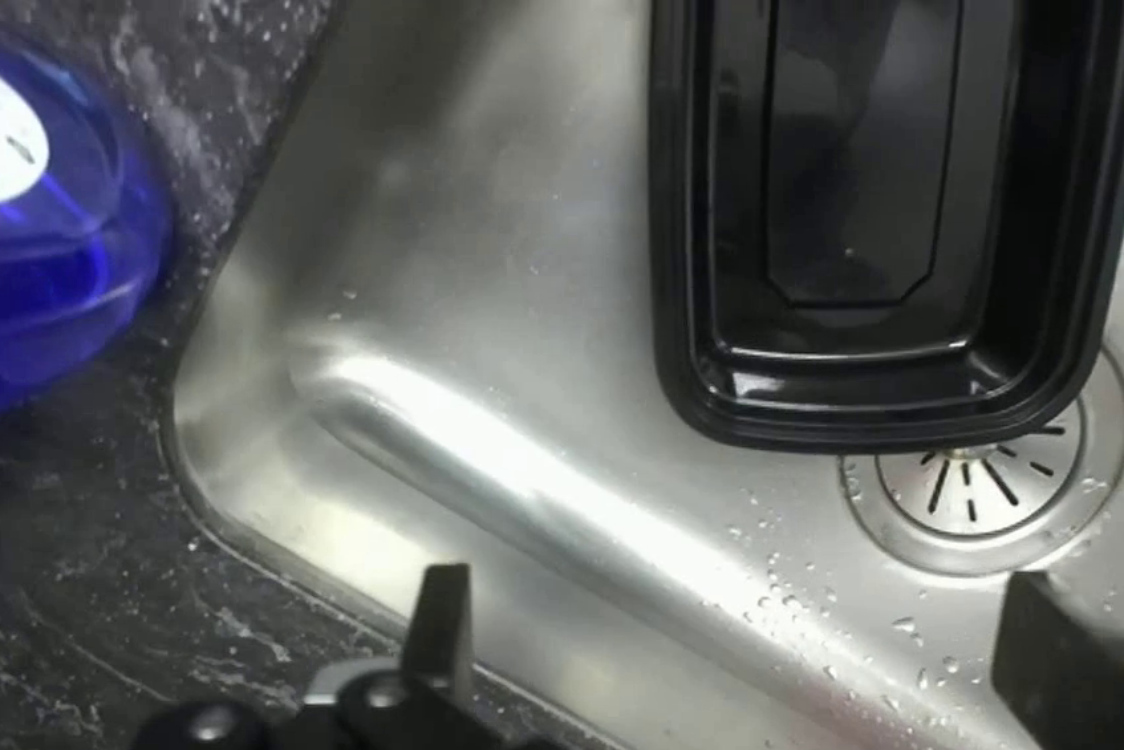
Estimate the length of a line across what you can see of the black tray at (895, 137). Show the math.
Actual span ~ 15.1 cm
Edges: (652, 226), (1123, 226)
Span in the image = 1123 - 652 = 471 px
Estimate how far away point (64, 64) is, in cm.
22.8
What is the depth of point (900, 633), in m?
0.42
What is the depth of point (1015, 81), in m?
0.34
